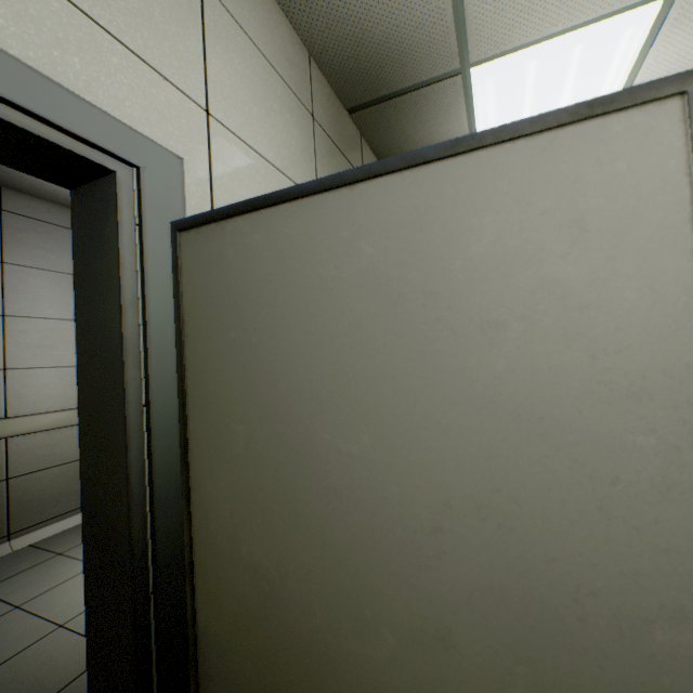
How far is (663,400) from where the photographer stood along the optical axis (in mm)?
571

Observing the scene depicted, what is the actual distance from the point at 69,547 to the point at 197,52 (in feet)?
12.8

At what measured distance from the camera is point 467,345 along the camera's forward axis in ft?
2.28

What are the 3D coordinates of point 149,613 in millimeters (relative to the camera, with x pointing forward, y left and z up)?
(906, 514, -698)

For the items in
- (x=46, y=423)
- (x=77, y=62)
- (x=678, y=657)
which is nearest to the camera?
(x=678, y=657)

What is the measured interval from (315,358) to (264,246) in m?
0.32

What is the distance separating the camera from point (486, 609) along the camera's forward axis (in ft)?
2.22

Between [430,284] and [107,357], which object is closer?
[430,284]

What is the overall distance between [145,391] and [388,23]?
85.5 inches

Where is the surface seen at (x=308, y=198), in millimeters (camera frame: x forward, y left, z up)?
(842, 93, 359)

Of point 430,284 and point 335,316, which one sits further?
point 335,316

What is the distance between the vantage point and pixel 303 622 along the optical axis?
0.84 metres

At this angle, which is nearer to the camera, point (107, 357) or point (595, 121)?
point (595, 121)

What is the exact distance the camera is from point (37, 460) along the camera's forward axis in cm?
330

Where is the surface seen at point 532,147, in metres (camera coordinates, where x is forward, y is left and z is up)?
(0.65, -0.35, 0.37)

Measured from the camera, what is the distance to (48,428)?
3348 mm

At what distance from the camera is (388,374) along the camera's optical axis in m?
0.76

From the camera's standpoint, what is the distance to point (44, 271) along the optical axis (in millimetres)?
3455

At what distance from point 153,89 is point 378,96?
5.91 feet

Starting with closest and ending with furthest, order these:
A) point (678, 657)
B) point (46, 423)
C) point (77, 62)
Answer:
point (678, 657)
point (77, 62)
point (46, 423)

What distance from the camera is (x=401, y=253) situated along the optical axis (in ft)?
2.46

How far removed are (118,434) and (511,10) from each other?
2.61 meters

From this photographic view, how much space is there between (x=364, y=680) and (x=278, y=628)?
9.2 inches
